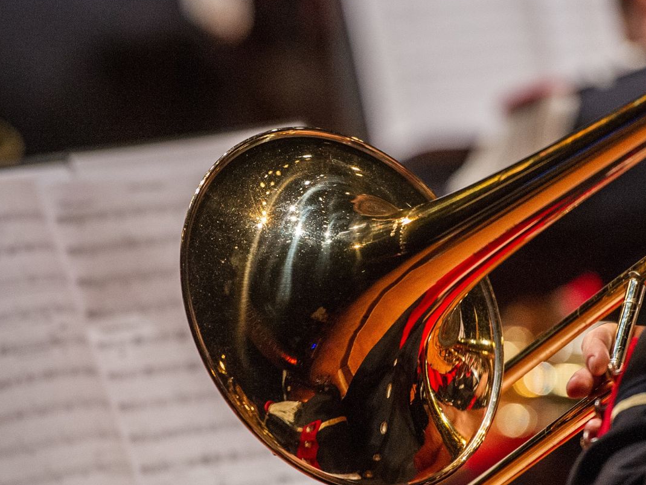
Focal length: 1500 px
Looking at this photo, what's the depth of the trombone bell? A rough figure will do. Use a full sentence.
The trombone bell lies at roughly 87 centimeters from the camera.
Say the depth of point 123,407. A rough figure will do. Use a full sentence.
Point 123,407 is at a depth of 108 centimeters.
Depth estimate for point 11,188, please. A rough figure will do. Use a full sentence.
The distance between the lens and point 11,188 is 108 centimeters.
